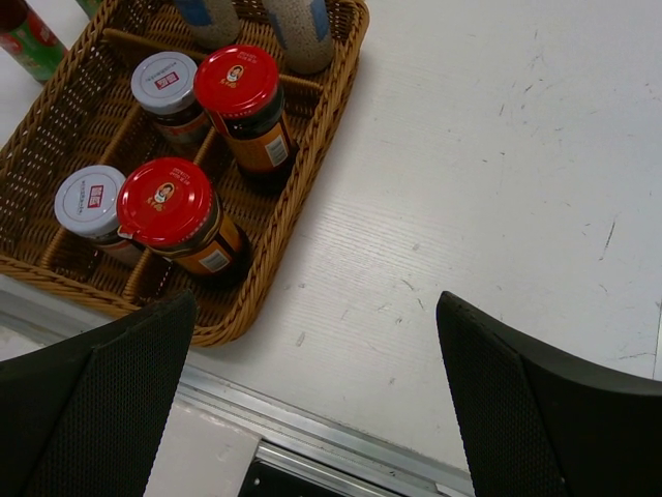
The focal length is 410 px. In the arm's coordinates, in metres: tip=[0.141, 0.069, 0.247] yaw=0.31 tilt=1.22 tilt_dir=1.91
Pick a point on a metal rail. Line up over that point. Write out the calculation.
Metal rail: pixel (341, 436)
Spot straight below the gripper: (339, 355)
Gap right in the picture: about 0.003 m
Gap up in the picture: about -0.070 m
Picture right, in the arm's axes = (cos(yaw), sin(yaw)) = (cos(0.31), sin(0.31)) = (0.952, 0.305)
Picture up, in the arm's axes = (-sin(yaw), cos(yaw)) = (-0.305, 0.952)
Move = gap right * picture right + gap up * picture up = 0.003 * (0.952, 0.305) + (-0.070) * (-0.305, 0.952) = (0.024, -0.066) m
Goal = tip + move = (0.141, 0.069) + (0.024, -0.066) = (0.165, 0.003) m
Length of the move = sqrt(0.024^2 + (-0.066)^2) = 0.070 m
Lined up already (within 0.02 m)? 0.070 >= 0.02, so no
